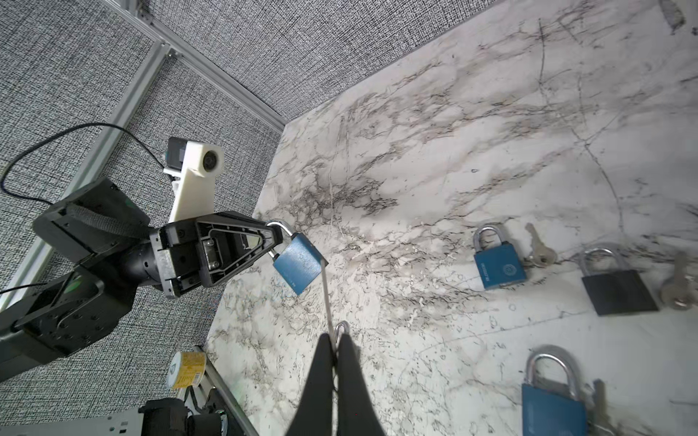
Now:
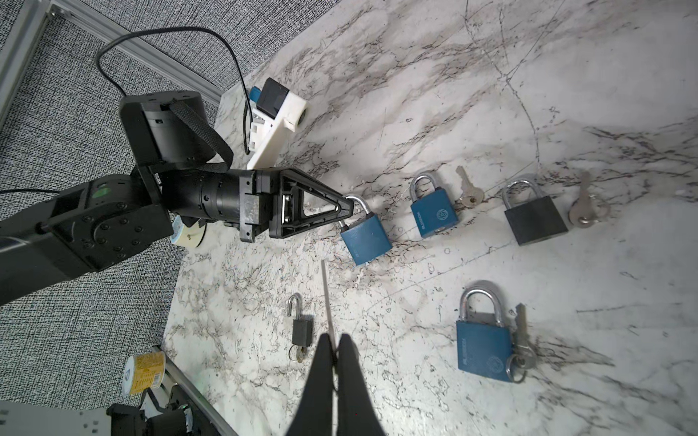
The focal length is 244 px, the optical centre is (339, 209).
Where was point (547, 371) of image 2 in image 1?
out of view
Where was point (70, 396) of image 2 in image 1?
[124, 378]
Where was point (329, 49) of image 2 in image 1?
[395, 96]
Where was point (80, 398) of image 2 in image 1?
[131, 382]
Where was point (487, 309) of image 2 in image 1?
[558, 377]
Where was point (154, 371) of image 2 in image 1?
[196, 370]
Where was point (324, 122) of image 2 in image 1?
[385, 161]
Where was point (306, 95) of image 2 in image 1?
[368, 134]
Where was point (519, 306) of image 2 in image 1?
[597, 382]
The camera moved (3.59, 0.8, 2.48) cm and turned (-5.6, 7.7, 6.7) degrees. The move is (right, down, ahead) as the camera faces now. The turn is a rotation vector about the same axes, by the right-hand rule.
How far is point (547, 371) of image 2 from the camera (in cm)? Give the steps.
Same point in image 1: out of view, so can't triangulate
Depth: about 17.2 cm
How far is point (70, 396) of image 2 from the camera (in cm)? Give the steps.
Same point in image 1: (124, 378)
Lens distortion: small, but non-square pixels can throw off triangulation
Depth: about 55.3 cm
